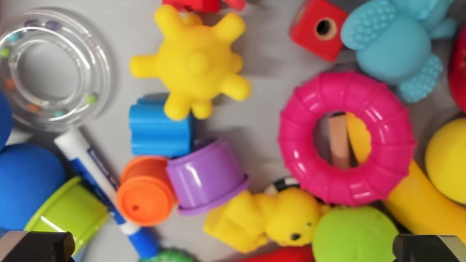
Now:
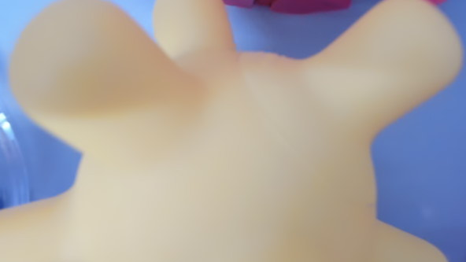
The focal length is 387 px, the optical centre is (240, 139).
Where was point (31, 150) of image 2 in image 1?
[106, 62]
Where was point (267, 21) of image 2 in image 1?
[195, 14]
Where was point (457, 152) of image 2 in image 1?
[271, 66]
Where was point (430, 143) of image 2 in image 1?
[260, 63]
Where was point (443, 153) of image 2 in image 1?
[265, 67]
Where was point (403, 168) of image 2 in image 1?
[251, 73]
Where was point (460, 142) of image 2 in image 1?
[271, 62]
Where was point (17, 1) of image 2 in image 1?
[103, 5]
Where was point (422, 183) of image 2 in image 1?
[259, 79]
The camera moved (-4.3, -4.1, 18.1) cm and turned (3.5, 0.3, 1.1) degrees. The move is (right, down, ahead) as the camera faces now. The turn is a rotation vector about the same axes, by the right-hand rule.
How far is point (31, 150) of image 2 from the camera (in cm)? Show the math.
In image 1: (106, 62)
Lens distortion: small
Corrected for the turn = (106, 62) rotated by (-3.5, -0.3, -1.1) degrees = (104, 89)
Shift in x = 104 - 31 = 73 px
Pixels from centre = 104 - 240 = -136 px
Depth = (focal length * move right - pixels from centre * move ahead) / shift = (387 * (-4.3) - (-136) * 18.1) / 73 = (-1664.1 - (-2461.6)) / 73 = 797.5 / 73 = 10.9 cm
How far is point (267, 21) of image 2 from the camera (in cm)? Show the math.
In image 1: (195, 14)
Lens distortion: small
Corrected for the turn = (195, 14) rotated by (-3.5, -0.3, -1.1) degrees = (192, 40)
Shift in x = 192 - 267 = -75 px
Pixels from centre = 192 - 240 = -48 px
Depth = (focal length * move right - pixels from centre * move ahead) / shift = (387 * (-4.3) - (-48) * 18.1) / (-75) = (-1664.1 - (-868.8)) / (-75) = -795.3 / (-75) = 10.6 cm
